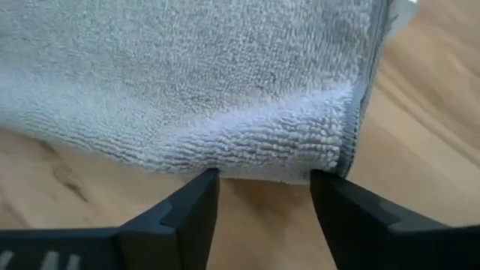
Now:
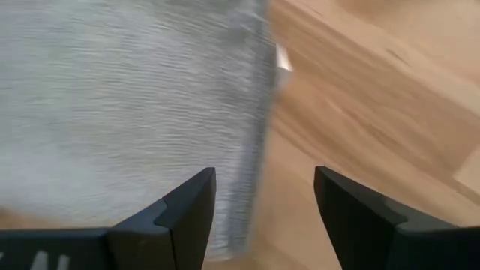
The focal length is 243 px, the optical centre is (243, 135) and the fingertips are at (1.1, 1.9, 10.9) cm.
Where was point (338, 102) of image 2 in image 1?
[464, 61]
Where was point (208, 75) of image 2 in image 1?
[314, 10]
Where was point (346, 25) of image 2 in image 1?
out of view
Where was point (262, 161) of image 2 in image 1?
[362, 118]
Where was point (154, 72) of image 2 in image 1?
[247, 5]
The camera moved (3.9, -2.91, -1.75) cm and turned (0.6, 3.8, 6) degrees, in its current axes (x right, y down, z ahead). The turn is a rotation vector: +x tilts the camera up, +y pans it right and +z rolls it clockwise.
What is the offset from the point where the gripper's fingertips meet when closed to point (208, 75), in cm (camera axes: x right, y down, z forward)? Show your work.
Match in image 1: (314, 10)
Lens distortion: small
With the camera's turn undone = (314, 10) rotated by (-0.6, -3.8, -6) degrees = (284, 9)
Parallax in x = 284 - 208 = 76 px
Pixels from centre = 284 - 243 = 41 px
Depth = (focal length × move right - pixels from centre × move ahead) / parallax = (243 × 3.9 - 41 × (-1.75)) / 76 = (947.7 - (-71.75)) / 76 = 1019.45 / 76 = 13.4 cm
Right of the camera = (x - centre x) × depth / focal length = (208 - 243) × 13.4 / 243 = -1.9 cm
Down from the camera = (y - centre y) × depth / focal length = (75 - 135) × 13.4 / 243 = -3.3 cm
Offset = (right, down, depth) - fingertips = (-1.9, -3.3, 13.4) - (1.1, 1.9, 10.9) = (-3.0, -5.2, 2.5) cm
Would the fingertips close on that exact spot? no
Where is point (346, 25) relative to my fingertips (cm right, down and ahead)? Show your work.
Match in image 1: out of view, so can't triangulate
Depth ≈ 13.1 cm
Right of the camera = (x - centre x) × depth / focal length = (346 - 243) × 13.1 / 243 = 5.6 cm
Down from the camera = (y - centre y) × depth / focal length = (25 - 135) × 13.1 / 243 = -5.9 cm
Offset = (right, down, depth) - fingertips = (5.6, -5.9, 13.1) - (1.1, 1.9, 10.9) = (4.5, -7.8, 2.2) cm
Would the fingertips close on that exact spot? no
